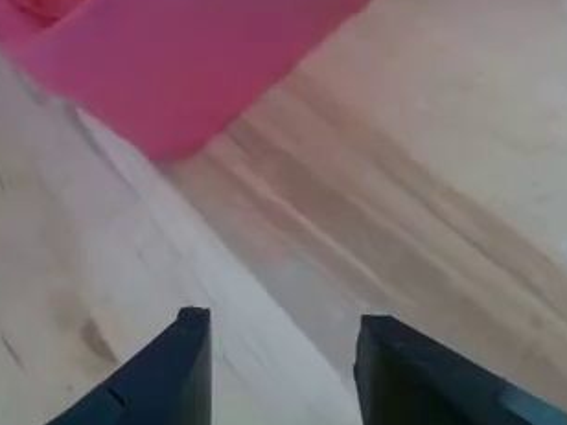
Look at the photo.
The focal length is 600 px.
Q: Work out which of the spot at pixel 92,172 and the spot at pixel 56,354 is closer to the camera.
A: the spot at pixel 56,354
Q: Work out which of the spot at pixel 52,113 and the spot at pixel 286,376 is closer to the camera.
A: the spot at pixel 286,376
Q: Work out which of the spot at pixel 297,317 and the spot at pixel 306,19 is closer to the camera.
A: the spot at pixel 297,317
Q: what is distance of the spot at pixel 273,8 to the camera
A: 16.7 centimetres
Q: How much is the distance from the spot at pixel 286,376 to the spot at pixel 306,19?
A: 10.3 centimetres
Q: Tell me how far it is between the spot at pixel 56,354 and the spot at pixel 52,113.
A: 9.5 centimetres
